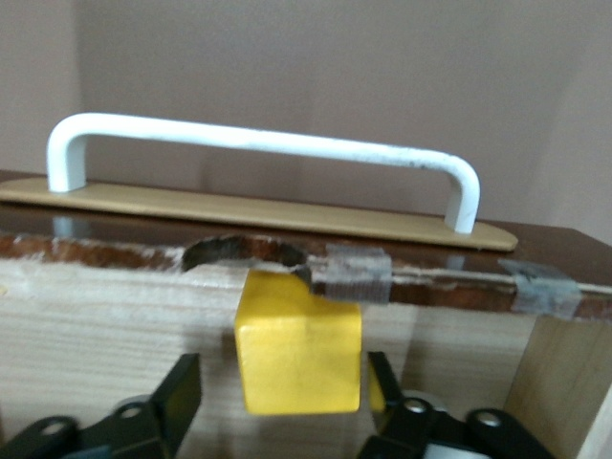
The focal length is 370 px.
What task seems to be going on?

Gripping or moving a block

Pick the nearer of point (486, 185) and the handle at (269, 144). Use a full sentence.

Of point (486, 185) and the handle at (269, 144), the one in front from the camera's view is the handle at (269, 144).

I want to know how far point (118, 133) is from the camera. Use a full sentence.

The depth of point (118, 133) is 5.1 inches.

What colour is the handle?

White

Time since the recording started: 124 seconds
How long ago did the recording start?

The recording started 124 seconds ago.

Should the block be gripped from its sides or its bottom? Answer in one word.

Sides

